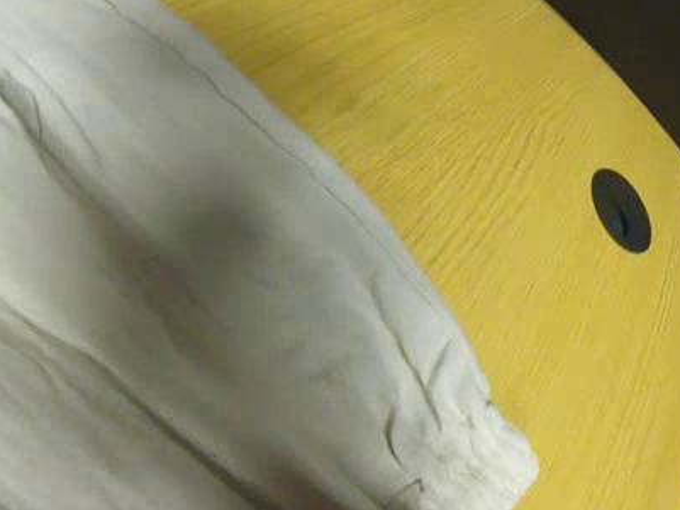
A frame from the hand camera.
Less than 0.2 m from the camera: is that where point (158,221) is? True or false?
True
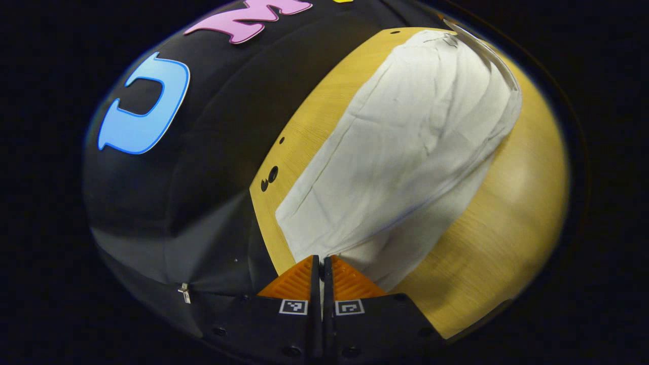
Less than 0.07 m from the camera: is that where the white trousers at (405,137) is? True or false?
False
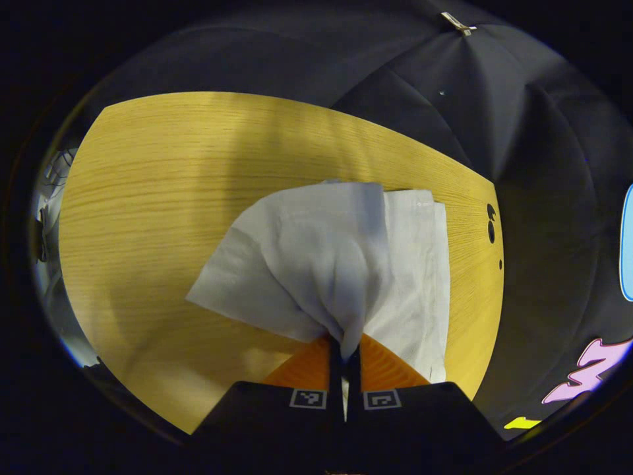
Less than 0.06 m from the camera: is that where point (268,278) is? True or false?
False
